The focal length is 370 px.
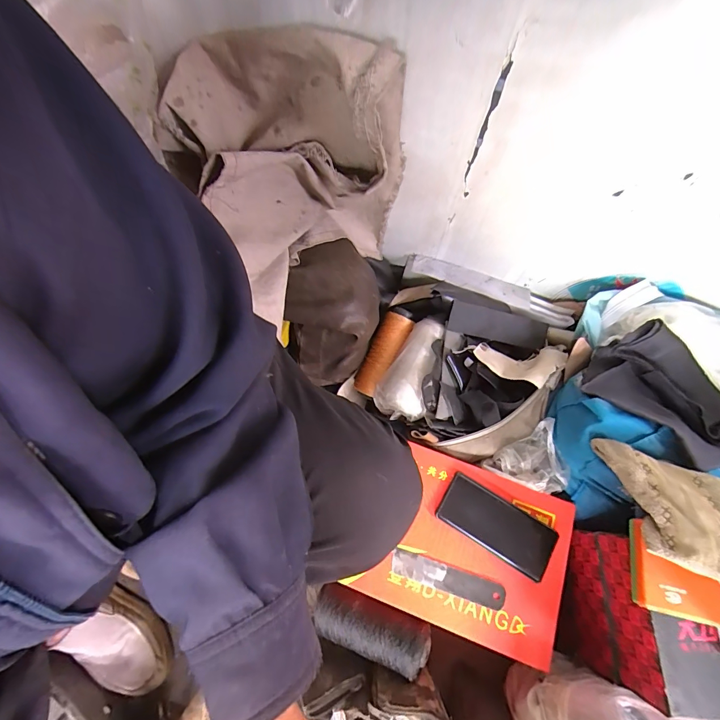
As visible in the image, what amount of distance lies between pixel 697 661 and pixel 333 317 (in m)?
0.578

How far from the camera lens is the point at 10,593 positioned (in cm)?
15.7

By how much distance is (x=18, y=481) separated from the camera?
0.135 meters

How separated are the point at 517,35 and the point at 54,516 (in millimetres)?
485

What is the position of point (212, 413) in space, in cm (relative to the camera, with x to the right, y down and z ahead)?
(-9.0, 3.2, 22.5)

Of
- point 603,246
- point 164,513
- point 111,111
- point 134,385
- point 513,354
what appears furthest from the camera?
point 513,354

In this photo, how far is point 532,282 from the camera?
0.638 meters

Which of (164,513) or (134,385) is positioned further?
(164,513)

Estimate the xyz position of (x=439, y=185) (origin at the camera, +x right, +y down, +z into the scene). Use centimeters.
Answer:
(11.6, -25.6, 54.6)

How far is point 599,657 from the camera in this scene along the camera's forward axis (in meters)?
0.475

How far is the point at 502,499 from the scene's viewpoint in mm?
550

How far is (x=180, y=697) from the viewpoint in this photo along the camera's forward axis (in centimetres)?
55.8

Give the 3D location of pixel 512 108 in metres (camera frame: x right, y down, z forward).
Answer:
(0.167, -0.276, 0.407)

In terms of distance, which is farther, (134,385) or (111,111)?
(134,385)

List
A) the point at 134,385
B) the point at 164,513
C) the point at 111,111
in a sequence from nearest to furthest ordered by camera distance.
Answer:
the point at 111,111 → the point at 134,385 → the point at 164,513

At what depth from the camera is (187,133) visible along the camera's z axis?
476mm

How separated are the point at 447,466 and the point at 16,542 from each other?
0.509 metres

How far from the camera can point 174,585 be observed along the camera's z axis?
0.698ft

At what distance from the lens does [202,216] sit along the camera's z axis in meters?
0.238

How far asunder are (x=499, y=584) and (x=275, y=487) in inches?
17.06

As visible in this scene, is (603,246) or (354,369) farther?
(354,369)

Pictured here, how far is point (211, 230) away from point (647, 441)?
0.552 metres

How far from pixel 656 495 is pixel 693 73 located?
0.414 metres
